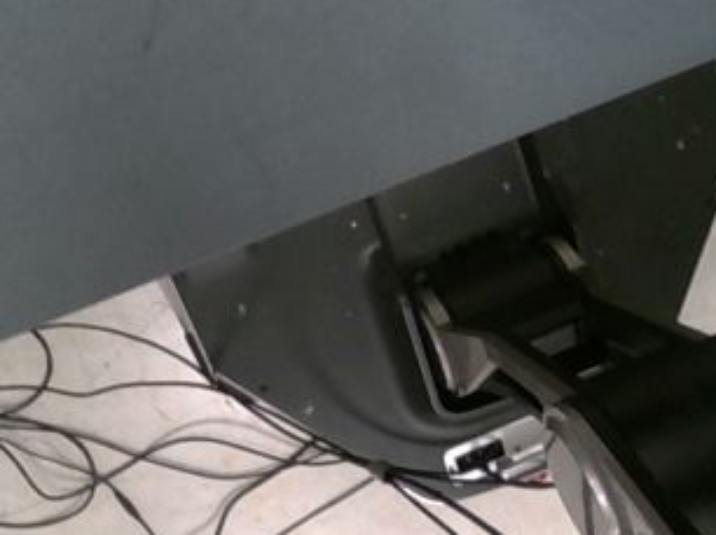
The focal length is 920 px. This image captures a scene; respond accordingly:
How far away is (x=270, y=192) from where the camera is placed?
0.29 meters

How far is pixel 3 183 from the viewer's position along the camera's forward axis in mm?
264

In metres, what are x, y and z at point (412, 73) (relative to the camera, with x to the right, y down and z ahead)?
(0.016, -0.058, 0.287)

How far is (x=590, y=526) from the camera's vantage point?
0.62m

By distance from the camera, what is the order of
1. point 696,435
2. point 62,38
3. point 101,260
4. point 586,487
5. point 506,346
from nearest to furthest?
point 62,38 < point 101,260 < point 696,435 < point 586,487 < point 506,346

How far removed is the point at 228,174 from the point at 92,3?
61 mm

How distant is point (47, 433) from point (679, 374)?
103.3 centimetres

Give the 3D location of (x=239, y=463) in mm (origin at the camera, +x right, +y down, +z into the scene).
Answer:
(-193, 320, 1458)

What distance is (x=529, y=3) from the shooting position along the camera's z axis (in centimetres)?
28.9

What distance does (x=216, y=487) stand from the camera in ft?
4.80

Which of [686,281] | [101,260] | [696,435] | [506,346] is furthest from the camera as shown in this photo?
[686,281]

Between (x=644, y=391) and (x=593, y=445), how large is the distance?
5.2 cm

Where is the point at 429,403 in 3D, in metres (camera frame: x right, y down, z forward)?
(0.085, 0.163, 1.090)

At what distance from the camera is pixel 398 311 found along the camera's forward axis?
104.3cm

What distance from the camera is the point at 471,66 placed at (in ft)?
0.96

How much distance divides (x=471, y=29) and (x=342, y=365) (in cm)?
78.5

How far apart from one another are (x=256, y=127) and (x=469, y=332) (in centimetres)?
66.6

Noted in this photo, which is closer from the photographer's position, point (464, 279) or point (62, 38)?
point (62, 38)

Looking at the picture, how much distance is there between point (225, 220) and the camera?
28.8 cm

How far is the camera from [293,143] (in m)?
0.28

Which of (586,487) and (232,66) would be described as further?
(586,487)

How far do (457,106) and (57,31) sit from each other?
0.12 m

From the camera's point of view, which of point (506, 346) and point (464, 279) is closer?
point (506, 346)
